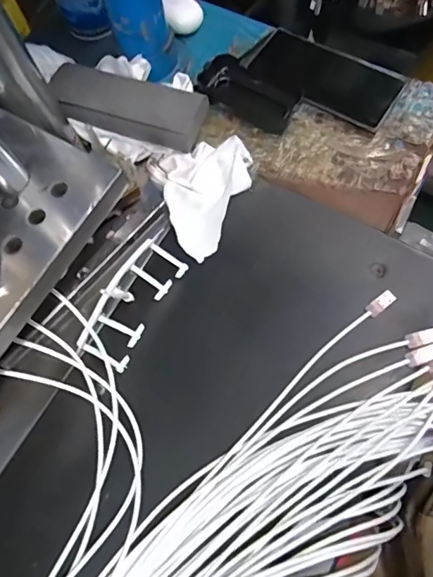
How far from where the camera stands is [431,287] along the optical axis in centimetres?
41.7

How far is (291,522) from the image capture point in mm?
366

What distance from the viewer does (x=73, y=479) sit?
394mm

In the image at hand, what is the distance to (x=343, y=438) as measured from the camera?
0.383 meters

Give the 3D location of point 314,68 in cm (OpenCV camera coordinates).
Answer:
(10.5, -23.7, 48.5)

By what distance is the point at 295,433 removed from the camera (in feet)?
1.276

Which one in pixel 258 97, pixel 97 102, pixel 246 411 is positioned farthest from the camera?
pixel 258 97

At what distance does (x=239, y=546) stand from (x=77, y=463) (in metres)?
0.141

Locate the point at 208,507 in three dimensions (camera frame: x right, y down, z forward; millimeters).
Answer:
(-5, 165, 377)

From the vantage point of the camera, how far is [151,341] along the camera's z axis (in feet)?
1.398

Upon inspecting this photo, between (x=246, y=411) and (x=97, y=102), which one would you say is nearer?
(x=246, y=411)

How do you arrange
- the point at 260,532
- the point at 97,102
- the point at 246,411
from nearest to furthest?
the point at 260,532 < the point at 246,411 < the point at 97,102

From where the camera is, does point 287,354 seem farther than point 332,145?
No

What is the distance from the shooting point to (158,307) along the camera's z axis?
0.435 metres

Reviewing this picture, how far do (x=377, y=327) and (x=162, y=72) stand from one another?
1.123 feet

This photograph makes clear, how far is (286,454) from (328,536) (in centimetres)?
6.3

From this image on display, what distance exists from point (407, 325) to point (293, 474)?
6.13 inches

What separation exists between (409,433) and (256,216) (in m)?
0.231

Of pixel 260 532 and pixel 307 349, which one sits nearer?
pixel 260 532

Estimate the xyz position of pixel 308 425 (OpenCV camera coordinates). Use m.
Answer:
(0.074, 0.110, 0.390)

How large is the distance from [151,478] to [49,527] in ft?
0.276

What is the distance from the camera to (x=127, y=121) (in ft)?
1.455

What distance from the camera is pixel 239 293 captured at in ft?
1.418
